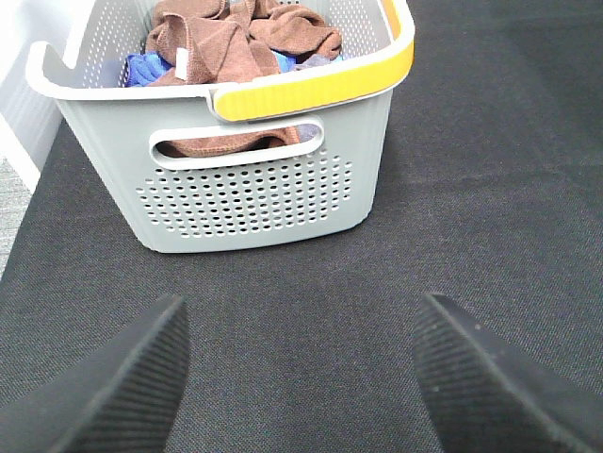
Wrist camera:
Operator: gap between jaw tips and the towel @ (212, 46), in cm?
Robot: It's 41.7cm.
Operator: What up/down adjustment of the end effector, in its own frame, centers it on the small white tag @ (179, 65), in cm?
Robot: I'd say 3.9cm up.
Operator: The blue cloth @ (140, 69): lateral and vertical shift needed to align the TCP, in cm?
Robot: The offset is 16.2cm left and 3.1cm up.
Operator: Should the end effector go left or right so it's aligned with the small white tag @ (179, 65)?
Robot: My answer: left.
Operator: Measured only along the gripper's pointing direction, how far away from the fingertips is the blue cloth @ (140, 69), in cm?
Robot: Looks like 41.5cm.
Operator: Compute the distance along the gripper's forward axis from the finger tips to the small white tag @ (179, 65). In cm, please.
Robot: Around 36.4cm to go.
